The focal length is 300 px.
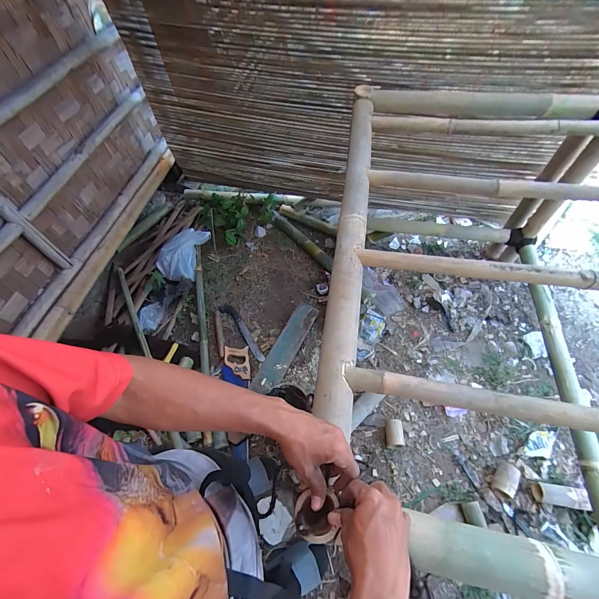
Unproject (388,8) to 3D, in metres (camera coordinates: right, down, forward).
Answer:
(0.303, -0.985, 1.022)

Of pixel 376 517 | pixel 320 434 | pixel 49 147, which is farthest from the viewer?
pixel 49 147

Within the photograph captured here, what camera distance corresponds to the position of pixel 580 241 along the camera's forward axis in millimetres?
1782

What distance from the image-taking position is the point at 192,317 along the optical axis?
1652 millimetres

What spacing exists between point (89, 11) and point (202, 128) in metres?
0.60

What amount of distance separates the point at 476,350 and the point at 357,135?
3.713 feet

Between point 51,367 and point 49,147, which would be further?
point 49,147

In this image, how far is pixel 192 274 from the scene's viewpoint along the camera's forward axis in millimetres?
1772

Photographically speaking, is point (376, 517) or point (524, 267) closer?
point (376, 517)

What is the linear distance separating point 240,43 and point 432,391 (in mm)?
1628

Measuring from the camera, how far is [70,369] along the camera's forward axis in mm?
275

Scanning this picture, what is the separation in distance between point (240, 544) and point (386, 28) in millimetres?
1523

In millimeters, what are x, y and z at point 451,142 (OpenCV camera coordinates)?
(675, -697, 1339)

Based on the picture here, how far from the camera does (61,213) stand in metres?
1.28

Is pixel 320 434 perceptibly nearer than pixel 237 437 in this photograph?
Yes

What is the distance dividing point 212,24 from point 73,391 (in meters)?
1.67

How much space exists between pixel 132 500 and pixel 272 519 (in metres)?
1.00

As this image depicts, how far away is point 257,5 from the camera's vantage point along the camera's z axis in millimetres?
1394

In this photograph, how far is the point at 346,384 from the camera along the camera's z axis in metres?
0.55

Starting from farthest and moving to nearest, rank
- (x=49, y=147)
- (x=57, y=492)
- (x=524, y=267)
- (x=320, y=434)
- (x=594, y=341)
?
(x=594, y=341), (x=49, y=147), (x=524, y=267), (x=320, y=434), (x=57, y=492)

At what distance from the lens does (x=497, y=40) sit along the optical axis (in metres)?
1.07

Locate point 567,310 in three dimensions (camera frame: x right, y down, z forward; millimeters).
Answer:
(1342, 54, 1510)

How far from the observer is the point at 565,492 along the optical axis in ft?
3.57
